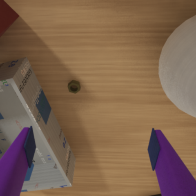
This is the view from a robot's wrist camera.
the nut located at x=72, y=89 camera depth - 19 cm.
the tray located at x=4, y=120 to the nut located at x=72, y=89 straight line - 8 cm.
the tray located at x=4, y=120 z distance from camera - 22 cm.
point x=114, y=137 camera depth - 23 cm.
point x=48, y=89 depth - 20 cm.
more remote of point x=43, y=171 and point x=129, y=91 - Point x=43, y=171.
